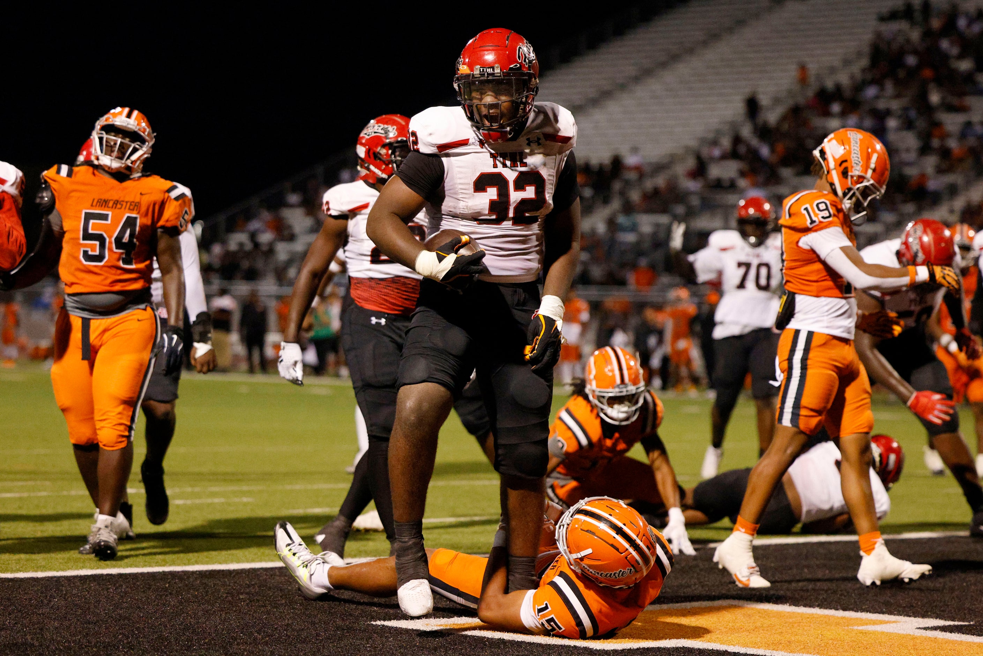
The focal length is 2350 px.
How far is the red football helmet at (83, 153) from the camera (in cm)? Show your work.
Edges: (90, 136), (90, 164)
Physical size ≈ 13.8 cm
Size in the image = 164 - 136 = 28 px
Depth = focal length × physical size / size in the image = 2350 × 13.8 / 28 = 1158.2 cm
